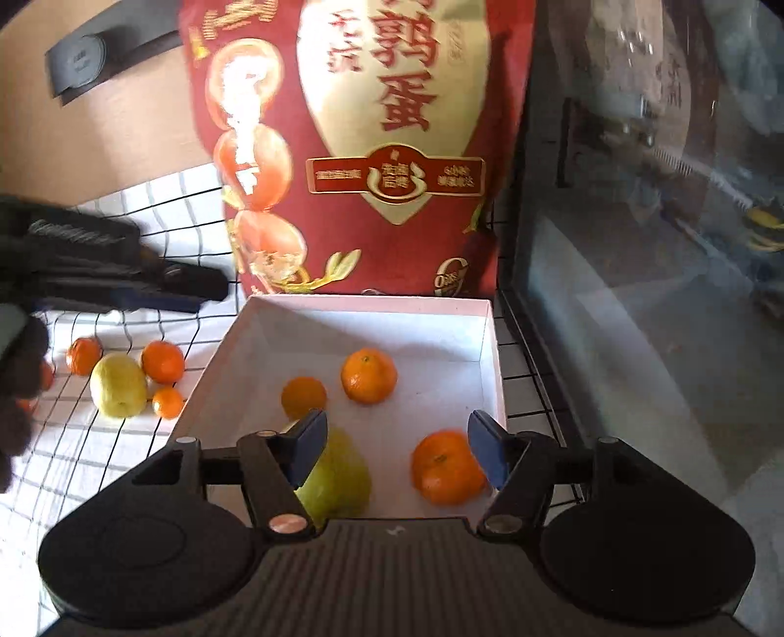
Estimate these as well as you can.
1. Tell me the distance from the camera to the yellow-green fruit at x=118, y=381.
Approximately 248 mm
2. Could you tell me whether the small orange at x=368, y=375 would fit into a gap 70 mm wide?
Yes
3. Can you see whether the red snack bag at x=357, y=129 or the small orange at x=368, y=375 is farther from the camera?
The small orange
